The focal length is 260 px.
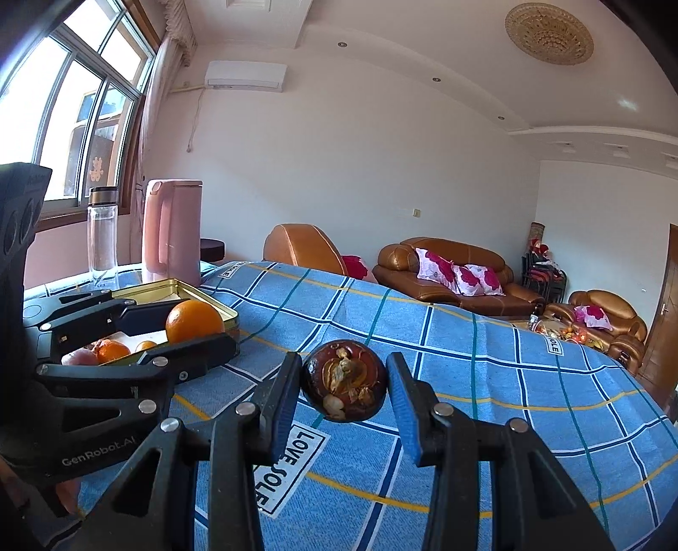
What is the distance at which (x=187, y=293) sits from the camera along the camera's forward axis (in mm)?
364

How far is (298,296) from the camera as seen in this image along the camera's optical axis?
0.437 meters

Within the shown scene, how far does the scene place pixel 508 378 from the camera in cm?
28.9

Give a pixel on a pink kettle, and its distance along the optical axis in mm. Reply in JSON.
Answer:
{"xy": [171, 231], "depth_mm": 393}

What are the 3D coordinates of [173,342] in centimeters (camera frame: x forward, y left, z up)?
(11.7, 9.1, -2.7)

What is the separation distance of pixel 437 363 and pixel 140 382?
33.3 cm

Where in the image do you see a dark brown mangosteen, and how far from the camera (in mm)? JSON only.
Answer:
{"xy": [344, 383], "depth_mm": 102}

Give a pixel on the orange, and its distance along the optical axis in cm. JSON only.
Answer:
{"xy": [194, 321], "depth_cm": 12.2}

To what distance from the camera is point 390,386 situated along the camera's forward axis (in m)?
0.105

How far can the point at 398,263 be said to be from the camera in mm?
2524

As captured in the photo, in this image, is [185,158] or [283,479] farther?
[185,158]

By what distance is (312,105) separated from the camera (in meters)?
2.107

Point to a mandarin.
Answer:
(112,351)

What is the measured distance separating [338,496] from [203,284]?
47.1cm

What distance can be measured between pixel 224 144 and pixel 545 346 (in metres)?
2.681

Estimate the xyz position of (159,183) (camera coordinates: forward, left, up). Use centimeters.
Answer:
(32.2, 30.1, 17.7)

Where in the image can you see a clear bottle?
(102, 231)

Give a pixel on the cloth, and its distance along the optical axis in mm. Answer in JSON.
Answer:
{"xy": [487, 381], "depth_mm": 291}

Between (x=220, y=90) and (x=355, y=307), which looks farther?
(x=220, y=90)

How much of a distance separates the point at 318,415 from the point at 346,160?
2624mm

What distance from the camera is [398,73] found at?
7.132 feet

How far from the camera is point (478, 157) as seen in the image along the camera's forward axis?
9.231 feet
